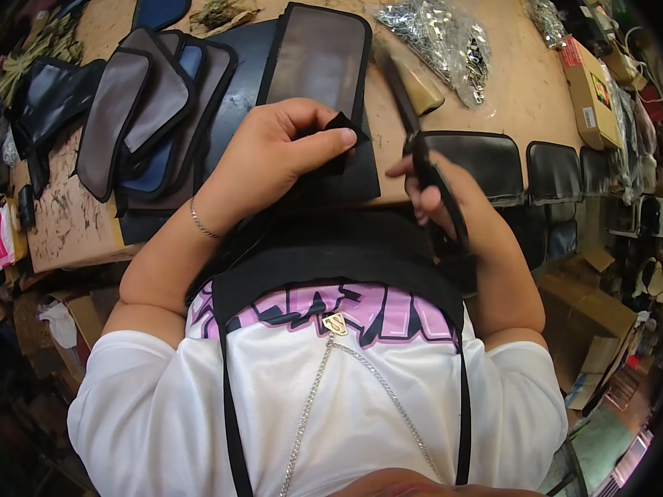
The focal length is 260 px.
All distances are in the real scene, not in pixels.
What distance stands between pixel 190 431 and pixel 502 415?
22.2 centimetres

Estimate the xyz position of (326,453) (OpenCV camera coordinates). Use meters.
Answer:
(-0.001, 0.135, 0.127)

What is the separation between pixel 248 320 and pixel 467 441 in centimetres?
19.5

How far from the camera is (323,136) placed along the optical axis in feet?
0.555

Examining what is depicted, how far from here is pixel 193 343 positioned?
15.6 centimetres

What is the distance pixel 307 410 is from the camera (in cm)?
15.1

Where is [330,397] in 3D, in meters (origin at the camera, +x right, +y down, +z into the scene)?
(0.001, 0.107, 0.162)

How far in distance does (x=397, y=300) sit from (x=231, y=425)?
15.5 cm

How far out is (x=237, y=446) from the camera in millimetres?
117

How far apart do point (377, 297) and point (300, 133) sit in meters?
0.146

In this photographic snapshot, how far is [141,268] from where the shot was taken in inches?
8.24

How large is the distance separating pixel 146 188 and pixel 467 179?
1.260 feet

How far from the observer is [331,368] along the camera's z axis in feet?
0.582

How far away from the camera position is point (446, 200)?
189 millimetres

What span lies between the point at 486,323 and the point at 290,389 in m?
0.266

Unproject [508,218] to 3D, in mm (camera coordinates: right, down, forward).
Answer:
(518, -86, 611)

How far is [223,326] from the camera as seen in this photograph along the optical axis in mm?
180

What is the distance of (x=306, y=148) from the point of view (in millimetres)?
167
